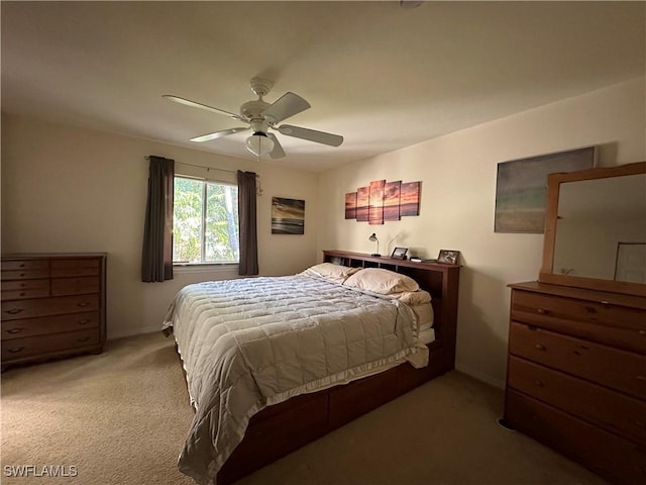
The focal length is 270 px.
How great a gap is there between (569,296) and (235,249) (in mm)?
3961

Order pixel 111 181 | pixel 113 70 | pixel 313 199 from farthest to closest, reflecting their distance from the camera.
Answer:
pixel 313 199 → pixel 111 181 → pixel 113 70

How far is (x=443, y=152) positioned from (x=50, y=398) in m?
4.36

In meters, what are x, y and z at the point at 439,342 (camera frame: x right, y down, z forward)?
(1.17, 1.00, 2.70)

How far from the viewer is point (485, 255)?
2693 mm

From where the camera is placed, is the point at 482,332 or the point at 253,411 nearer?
the point at 253,411

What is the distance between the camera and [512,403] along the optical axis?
1972mm

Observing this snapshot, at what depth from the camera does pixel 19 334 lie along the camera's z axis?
262 centimetres

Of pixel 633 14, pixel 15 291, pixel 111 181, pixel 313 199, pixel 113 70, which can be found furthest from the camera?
pixel 313 199

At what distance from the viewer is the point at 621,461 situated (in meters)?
1.50

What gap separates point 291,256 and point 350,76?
337cm

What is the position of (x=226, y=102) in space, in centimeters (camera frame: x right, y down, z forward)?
(-85, -123, 237)

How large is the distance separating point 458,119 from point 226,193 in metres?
3.30

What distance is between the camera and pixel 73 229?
10.5 feet

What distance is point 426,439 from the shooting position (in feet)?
6.15

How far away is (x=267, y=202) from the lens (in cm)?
456

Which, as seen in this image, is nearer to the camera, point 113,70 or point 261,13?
point 261,13

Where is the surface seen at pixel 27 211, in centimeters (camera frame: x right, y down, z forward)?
(-327, -34, 297)

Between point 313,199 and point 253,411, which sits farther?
point 313,199

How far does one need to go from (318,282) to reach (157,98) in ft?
8.30

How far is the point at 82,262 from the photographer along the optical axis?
287cm

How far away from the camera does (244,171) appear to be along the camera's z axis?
4270 millimetres

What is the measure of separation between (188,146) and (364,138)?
96.1 inches
